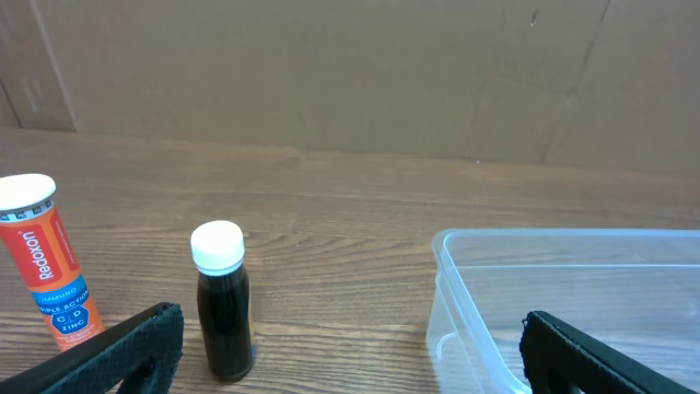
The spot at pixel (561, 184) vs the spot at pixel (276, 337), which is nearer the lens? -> the spot at pixel (276, 337)
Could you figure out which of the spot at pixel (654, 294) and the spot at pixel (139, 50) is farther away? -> the spot at pixel (139, 50)
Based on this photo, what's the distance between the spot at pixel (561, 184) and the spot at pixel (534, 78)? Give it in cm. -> 17.5 cm
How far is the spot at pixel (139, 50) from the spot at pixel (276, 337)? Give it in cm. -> 48.7 cm
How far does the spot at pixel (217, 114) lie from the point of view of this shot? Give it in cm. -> 57.8 cm
